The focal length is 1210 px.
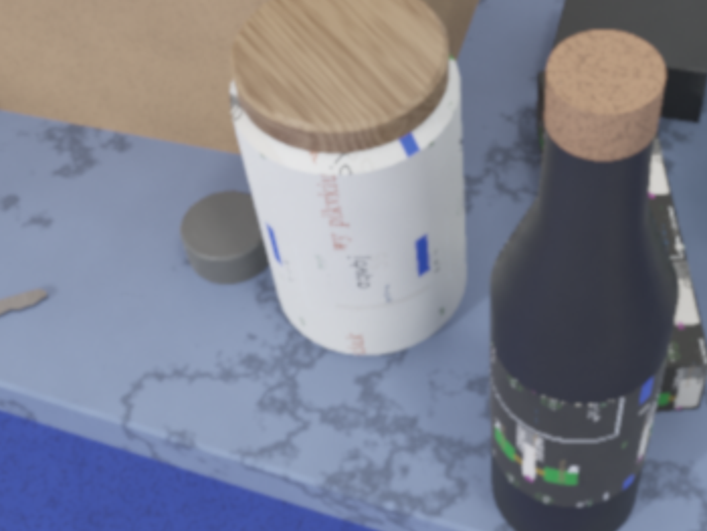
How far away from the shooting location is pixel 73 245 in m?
0.59

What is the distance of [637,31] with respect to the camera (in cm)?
59.0

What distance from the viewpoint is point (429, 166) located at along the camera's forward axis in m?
0.45

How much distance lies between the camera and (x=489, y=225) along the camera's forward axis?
22.56 inches

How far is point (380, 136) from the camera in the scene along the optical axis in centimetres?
42.7

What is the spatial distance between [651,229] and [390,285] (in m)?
0.16

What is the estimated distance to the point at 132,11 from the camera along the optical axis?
1.823ft

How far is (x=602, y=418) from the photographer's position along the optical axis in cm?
38.8

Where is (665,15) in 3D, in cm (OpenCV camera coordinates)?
(15.4, -12.4, 59.5)

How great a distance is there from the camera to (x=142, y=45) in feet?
1.88

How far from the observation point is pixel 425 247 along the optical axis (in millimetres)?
482

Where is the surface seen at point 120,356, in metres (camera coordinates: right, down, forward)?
(-0.103, 0.041, 0.549)

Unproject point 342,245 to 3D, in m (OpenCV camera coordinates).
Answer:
(-0.004, -0.008, 0.467)
